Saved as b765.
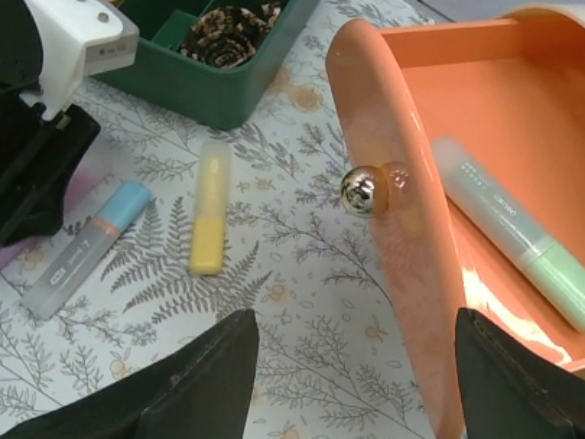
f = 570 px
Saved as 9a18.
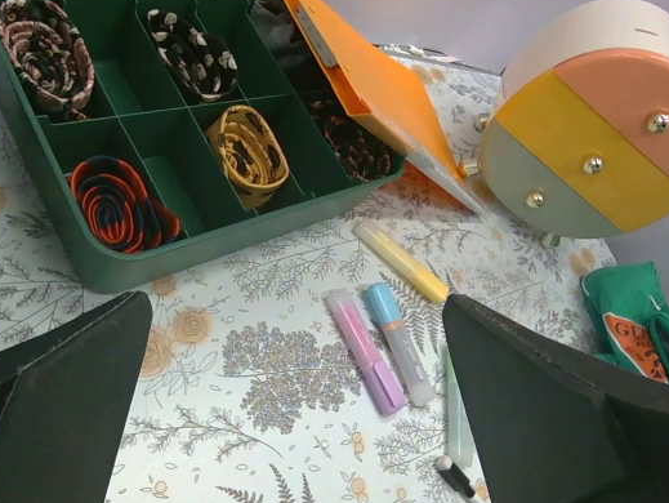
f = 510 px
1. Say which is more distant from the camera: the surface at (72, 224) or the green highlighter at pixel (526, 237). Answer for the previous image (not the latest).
surface at (72, 224)
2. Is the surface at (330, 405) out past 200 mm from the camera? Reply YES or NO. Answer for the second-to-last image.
YES
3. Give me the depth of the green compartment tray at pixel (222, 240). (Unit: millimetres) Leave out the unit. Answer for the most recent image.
363
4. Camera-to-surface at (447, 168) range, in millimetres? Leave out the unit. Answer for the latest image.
618
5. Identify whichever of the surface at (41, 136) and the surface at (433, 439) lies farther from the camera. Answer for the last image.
surface at (433, 439)
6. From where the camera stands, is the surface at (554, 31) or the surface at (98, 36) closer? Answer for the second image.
surface at (98, 36)
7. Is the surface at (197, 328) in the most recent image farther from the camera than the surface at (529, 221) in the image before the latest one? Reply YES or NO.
YES
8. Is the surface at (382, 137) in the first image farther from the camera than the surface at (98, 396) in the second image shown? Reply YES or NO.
YES
